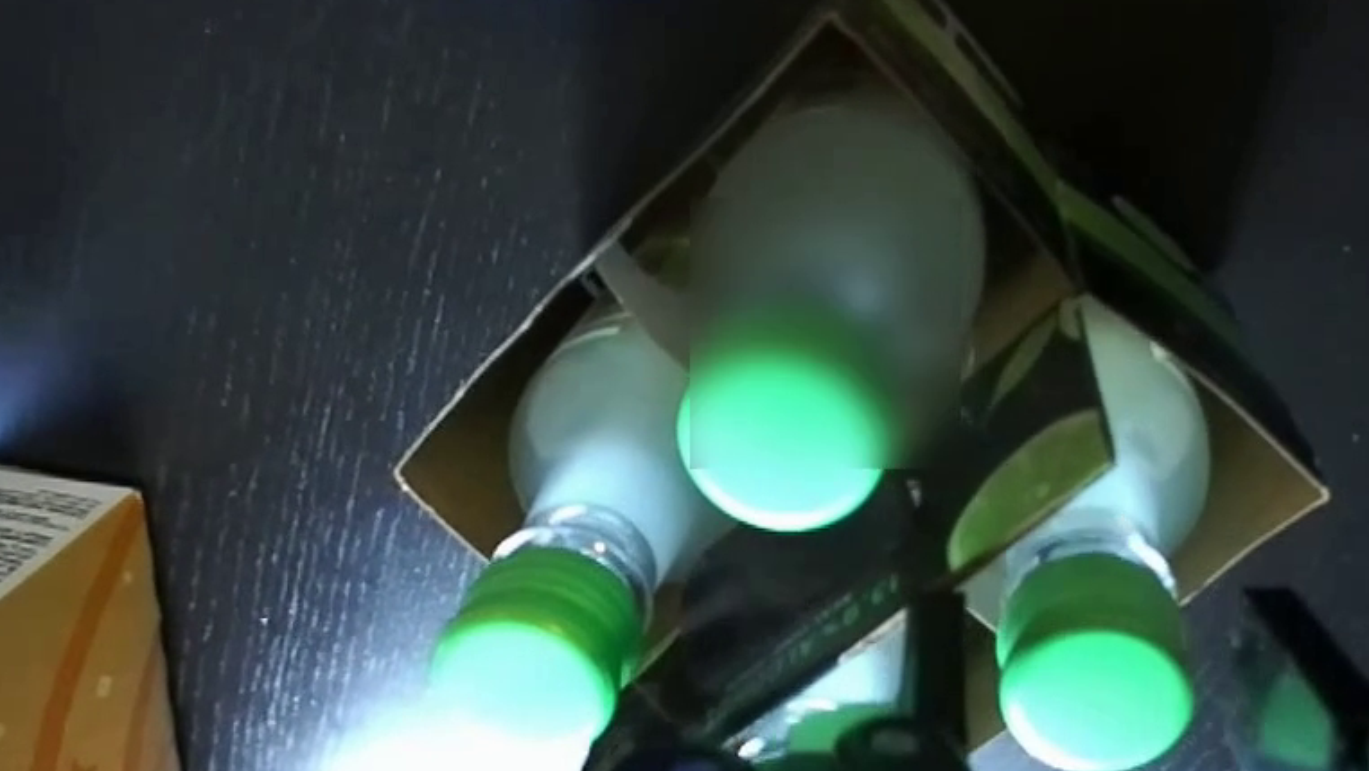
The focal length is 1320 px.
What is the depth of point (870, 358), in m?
0.15
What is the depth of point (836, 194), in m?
0.19
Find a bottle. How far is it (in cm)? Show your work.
Position in the image: (841, 239)
Edges: (703, 302), (970, 323)
Size in pixels = sqrt((970 - 703)^2 + (323 - 302)^2) = 268 px
Actual size ≈ 4.0 cm
Depth = focal length * actual size / size in pixels = 1320 * 4.0 / 268 = 19.7 cm
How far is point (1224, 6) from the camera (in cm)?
28.0
